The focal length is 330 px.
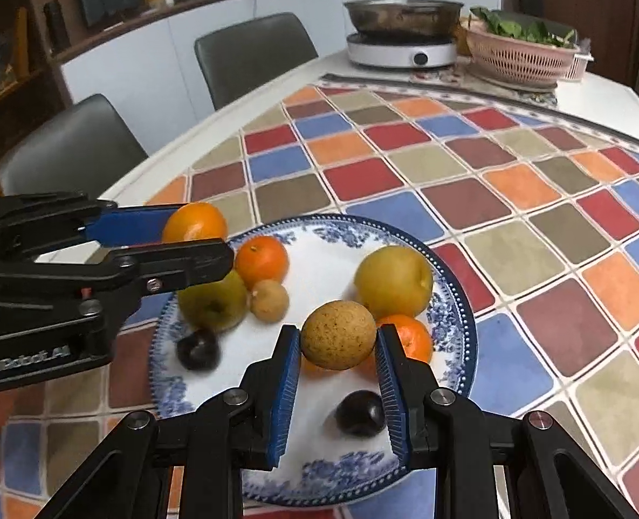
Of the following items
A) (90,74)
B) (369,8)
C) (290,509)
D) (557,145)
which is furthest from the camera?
(90,74)

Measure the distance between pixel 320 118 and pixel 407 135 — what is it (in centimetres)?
13.9

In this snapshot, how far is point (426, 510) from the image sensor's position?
12.9 cm

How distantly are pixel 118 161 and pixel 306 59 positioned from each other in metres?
0.582

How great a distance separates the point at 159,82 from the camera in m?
0.853

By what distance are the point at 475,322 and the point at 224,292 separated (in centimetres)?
16.4

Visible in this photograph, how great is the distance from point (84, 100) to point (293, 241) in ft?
2.516

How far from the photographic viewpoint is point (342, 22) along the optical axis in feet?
4.889

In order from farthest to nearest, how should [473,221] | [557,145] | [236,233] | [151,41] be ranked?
[151,41]
[557,145]
[236,233]
[473,221]

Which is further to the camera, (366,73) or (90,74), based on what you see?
(90,74)

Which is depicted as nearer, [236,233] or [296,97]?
[236,233]

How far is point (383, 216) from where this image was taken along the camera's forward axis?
285mm

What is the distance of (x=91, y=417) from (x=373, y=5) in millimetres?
740

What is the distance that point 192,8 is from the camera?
2.680ft

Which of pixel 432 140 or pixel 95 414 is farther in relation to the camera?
pixel 432 140

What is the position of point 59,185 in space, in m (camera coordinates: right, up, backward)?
(-0.619, 0.166, -0.595)

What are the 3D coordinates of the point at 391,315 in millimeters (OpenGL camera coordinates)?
(40, -31, -180)

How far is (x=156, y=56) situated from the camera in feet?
2.621

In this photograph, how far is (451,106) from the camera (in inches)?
17.12

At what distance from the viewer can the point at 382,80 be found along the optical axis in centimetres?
54.6

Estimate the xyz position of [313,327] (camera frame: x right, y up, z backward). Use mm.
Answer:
(-2, -24, -117)

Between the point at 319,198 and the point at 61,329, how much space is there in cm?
27.0

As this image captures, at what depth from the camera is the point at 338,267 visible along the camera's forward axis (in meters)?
0.247
